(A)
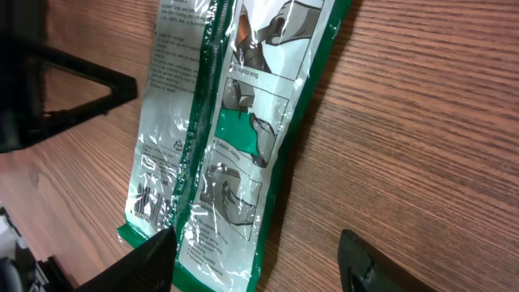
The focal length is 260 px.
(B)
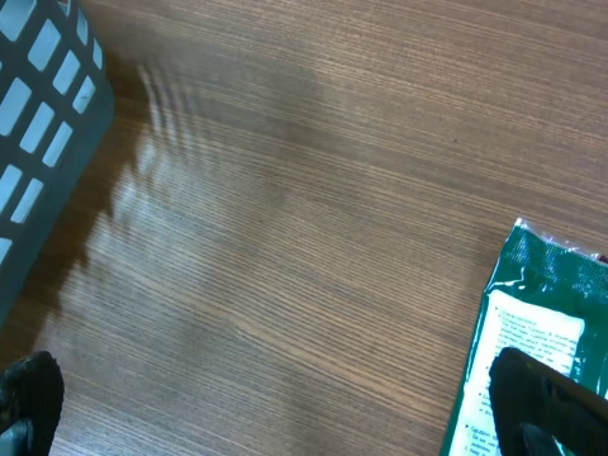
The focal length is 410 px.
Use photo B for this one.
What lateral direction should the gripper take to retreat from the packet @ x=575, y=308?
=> left
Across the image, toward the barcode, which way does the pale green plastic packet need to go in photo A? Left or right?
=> left
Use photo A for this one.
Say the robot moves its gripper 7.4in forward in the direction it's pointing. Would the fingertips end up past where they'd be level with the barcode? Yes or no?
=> yes
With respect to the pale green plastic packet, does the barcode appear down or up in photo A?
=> down
